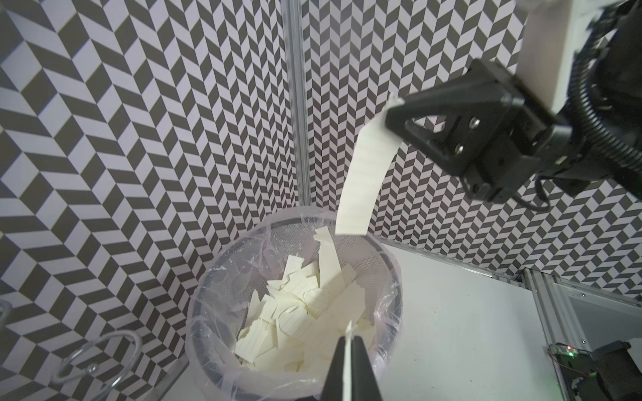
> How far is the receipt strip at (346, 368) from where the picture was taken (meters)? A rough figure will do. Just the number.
0.07
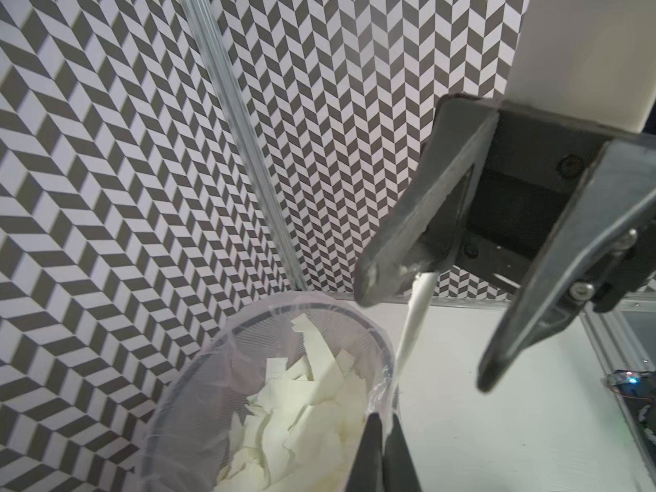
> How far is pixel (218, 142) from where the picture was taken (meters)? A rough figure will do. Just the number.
0.55
